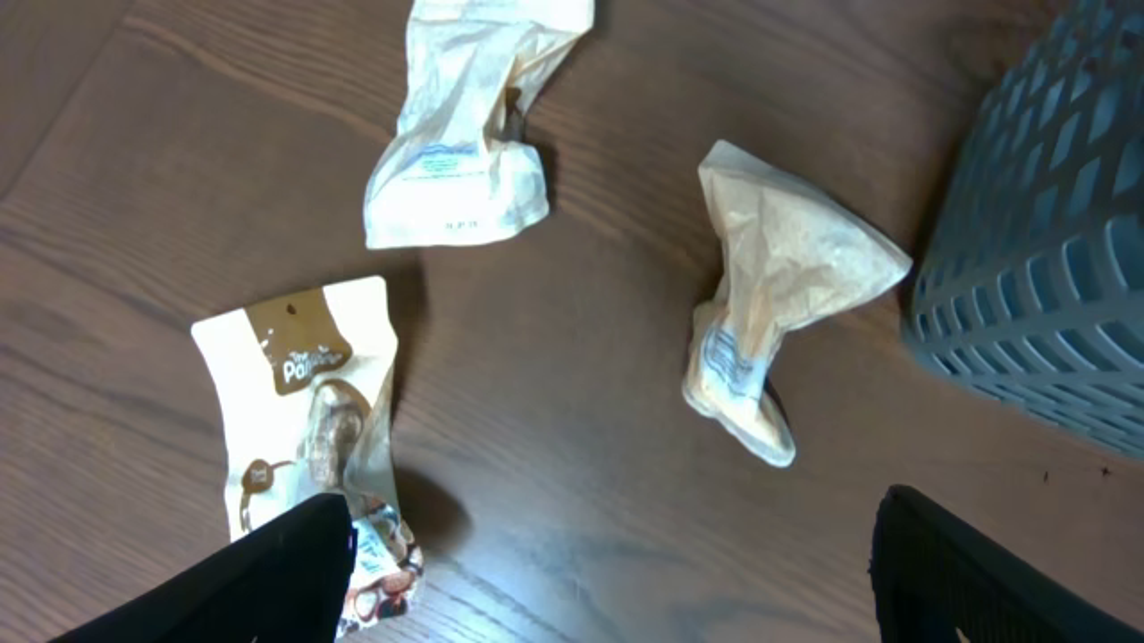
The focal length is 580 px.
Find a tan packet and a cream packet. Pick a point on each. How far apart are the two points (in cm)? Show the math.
Tan packet: pixel (299, 349), depth ≈ 39.0 cm
Cream packet: pixel (812, 261), depth ≈ 37.4 cm
Difference in the image plane ≈ 34.4 cm
Depth difference = 39.0 − 37.4 = 1.6 cm
Distance = √(difference in the image plane² + depth difference²) = √(34.4² + 1.6²) = 34.4 cm
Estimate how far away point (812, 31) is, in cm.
44.5
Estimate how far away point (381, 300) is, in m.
0.36
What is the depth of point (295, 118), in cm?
44.5
